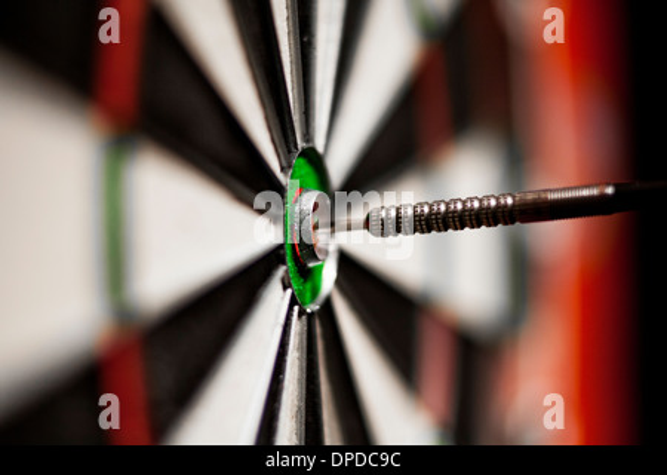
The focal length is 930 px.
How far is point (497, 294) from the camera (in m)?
0.261
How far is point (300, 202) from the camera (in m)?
0.183
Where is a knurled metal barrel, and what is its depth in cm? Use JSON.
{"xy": [512, 210], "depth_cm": 17.3}
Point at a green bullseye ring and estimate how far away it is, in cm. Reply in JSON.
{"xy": [295, 266], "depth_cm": 18.2}
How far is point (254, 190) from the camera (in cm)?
17.1
